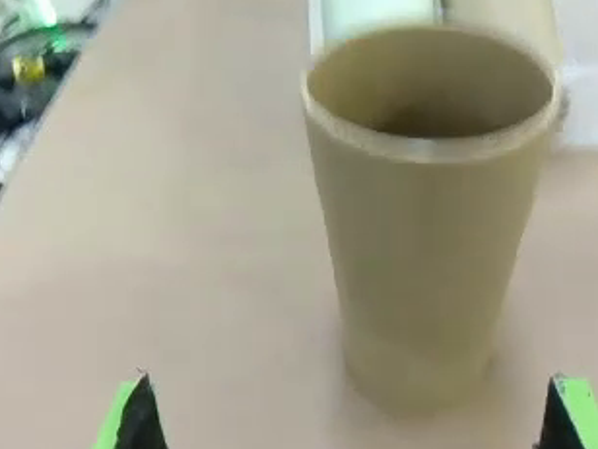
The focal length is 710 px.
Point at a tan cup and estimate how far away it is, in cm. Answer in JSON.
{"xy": [430, 119], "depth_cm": 27.9}
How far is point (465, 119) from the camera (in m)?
0.273
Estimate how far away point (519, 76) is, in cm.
24.5
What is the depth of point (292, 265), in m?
0.380
